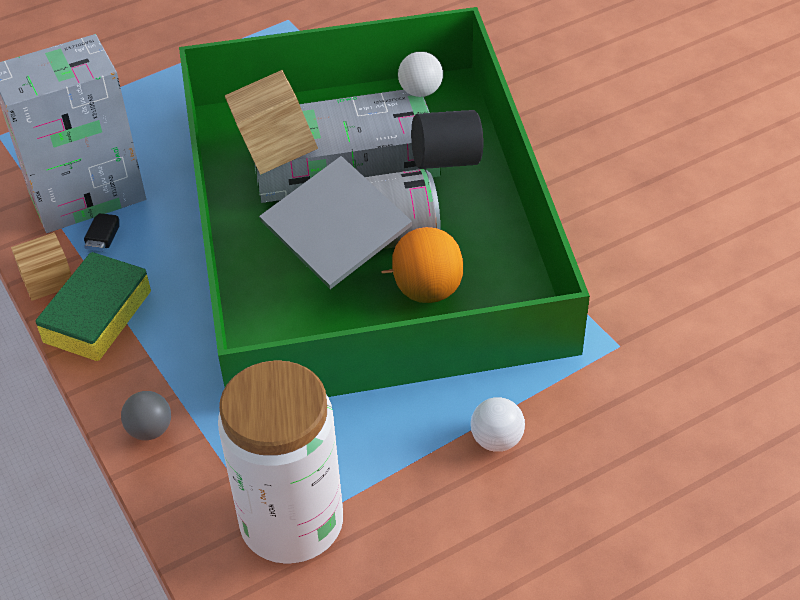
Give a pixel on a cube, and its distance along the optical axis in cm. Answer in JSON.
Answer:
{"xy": [271, 122], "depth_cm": 116.3}

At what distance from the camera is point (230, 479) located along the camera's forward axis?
3.052ft

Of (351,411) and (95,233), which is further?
(95,233)

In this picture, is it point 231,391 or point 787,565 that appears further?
point 787,565

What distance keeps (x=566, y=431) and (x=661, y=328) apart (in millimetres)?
141

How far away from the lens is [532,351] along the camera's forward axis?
1091 millimetres

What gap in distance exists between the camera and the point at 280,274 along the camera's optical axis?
3.854 feet

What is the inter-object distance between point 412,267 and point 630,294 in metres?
0.200

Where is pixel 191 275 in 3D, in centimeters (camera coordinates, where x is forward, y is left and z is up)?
(118.1, 18.8, 2.2)

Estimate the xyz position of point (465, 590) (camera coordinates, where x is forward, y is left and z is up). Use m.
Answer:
(0.963, -0.048, -0.214)

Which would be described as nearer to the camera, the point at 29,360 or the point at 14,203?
the point at 14,203

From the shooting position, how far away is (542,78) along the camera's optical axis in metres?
1.356

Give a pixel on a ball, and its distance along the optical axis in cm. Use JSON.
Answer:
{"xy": [497, 424], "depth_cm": 101.4}

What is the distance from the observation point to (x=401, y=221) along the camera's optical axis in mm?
1122

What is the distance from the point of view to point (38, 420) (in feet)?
7.126

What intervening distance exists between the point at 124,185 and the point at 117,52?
0.800 ft

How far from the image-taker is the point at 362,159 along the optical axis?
120.9 centimetres

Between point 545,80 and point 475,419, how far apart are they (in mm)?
468

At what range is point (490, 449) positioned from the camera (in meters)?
1.027
